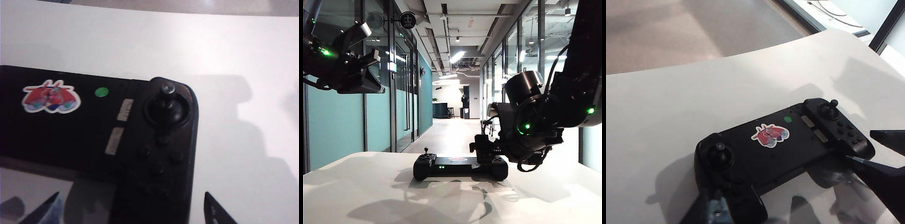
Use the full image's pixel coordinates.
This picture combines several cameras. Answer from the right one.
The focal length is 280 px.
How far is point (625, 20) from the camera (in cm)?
161.0
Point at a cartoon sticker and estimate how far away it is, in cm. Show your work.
Pixel: (769, 134)
Endpoints: (757, 131), (784, 140)
Span in pixels = sqrt((784 - 757)^2 + (140 - 131)^2) = 28 px
Physical span ≈ 3.5 cm
Distance = focal length * physical span / span in pixels = 280 * 3.5 / 28 = 35.0 cm
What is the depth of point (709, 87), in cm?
42.8
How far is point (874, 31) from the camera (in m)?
1.549
